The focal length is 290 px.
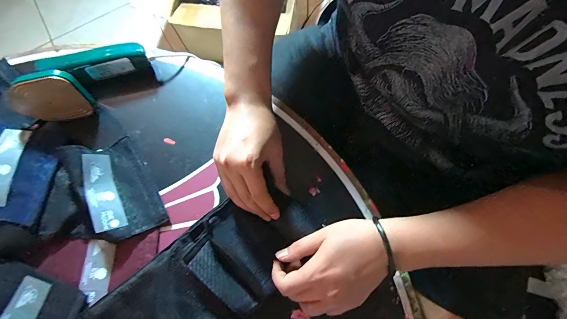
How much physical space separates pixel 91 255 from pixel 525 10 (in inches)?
20.73

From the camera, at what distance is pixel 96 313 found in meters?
0.375

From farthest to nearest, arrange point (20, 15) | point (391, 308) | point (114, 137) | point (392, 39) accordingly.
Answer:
point (20, 15)
point (114, 137)
point (391, 308)
point (392, 39)

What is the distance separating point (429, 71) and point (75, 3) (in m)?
1.498

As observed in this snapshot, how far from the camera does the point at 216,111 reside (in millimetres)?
448

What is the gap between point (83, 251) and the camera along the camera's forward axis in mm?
402

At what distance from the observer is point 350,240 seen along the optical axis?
32.3 cm

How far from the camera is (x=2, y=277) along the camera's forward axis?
383mm

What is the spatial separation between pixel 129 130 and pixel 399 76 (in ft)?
1.269

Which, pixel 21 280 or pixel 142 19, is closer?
pixel 21 280

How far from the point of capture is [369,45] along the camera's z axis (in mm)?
324

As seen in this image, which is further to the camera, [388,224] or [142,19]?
[142,19]

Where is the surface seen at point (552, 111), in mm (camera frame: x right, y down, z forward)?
(210, -37, 226)

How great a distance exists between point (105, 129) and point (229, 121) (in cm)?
21.8

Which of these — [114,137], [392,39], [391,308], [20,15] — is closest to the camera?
[392,39]

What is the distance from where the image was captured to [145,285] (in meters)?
0.383

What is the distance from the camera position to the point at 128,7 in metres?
1.195

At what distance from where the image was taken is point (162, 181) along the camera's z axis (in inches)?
16.64

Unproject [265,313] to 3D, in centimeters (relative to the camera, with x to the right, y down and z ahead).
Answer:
(-2.3, 19.3, 36.4)

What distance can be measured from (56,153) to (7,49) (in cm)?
152.5

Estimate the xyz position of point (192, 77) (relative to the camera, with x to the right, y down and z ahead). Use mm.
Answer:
(-148, -134, 471)

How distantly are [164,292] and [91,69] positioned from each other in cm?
34.2
